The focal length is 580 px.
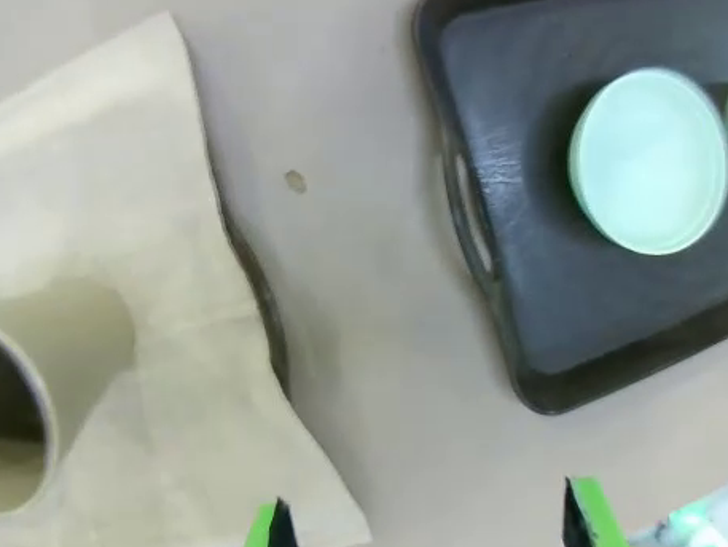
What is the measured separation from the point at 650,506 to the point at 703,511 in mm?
243

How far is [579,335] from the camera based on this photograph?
374 mm

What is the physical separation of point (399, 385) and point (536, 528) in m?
0.177

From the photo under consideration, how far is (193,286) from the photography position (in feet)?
1.101

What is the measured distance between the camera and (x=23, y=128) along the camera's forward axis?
11.39 inches

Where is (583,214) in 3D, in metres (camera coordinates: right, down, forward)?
(0.144, -0.040, 0.360)

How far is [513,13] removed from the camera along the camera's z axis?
33.9 cm

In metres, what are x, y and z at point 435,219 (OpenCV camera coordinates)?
(0.047, -0.036, 0.375)

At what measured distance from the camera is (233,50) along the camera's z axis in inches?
12.97

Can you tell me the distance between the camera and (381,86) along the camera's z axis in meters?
0.352

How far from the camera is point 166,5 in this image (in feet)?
1.030

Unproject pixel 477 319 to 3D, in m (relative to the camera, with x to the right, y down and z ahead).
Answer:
(0.078, 0.032, 0.394)

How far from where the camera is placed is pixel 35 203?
301 millimetres

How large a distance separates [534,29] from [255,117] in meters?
0.186

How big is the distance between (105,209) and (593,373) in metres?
0.330

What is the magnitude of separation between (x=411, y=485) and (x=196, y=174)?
26.3 cm

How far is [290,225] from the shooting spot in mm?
357

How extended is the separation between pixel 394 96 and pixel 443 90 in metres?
0.034
